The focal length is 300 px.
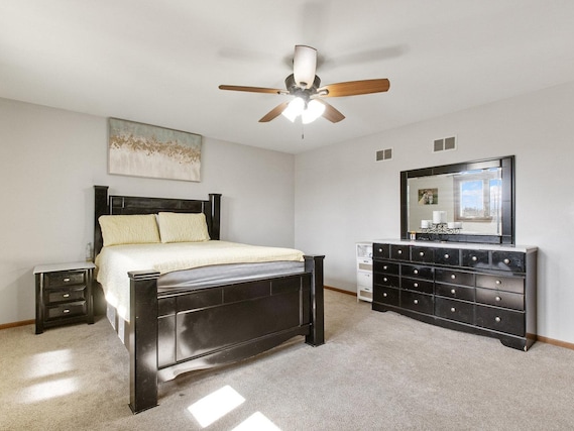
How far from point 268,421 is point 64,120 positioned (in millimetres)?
4047

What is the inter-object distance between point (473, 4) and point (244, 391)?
2938mm

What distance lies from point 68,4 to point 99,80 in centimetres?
110

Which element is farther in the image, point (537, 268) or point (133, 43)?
point (537, 268)

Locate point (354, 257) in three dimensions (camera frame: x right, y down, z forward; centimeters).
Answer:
(111, 69, 493)

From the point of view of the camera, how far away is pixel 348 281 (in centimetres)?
501

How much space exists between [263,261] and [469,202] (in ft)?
8.76

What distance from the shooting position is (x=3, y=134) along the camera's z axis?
11.1 ft

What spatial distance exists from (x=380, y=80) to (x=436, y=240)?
2493mm

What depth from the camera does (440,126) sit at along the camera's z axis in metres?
3.89

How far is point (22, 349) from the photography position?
280 centimetres

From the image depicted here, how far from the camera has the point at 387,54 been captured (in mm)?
2442

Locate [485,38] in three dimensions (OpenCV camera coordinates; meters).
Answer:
(1.48, -1.31, 2.23)

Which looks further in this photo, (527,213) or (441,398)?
(527,213)

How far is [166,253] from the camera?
260cm

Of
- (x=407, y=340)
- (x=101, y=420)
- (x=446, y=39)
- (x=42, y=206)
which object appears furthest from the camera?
(x=42, y=206)

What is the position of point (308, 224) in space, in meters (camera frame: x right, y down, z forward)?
(0.41, 0.18, 5.79)

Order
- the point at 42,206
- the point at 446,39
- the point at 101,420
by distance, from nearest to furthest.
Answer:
the point at 101,420, the point at 446,39, the point at 42,206

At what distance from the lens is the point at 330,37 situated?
222 cm

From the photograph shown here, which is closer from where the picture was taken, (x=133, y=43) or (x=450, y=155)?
(x=133, y=43)

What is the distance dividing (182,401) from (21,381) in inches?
50.7

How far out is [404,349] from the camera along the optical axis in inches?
109

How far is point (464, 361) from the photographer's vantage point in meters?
2.53
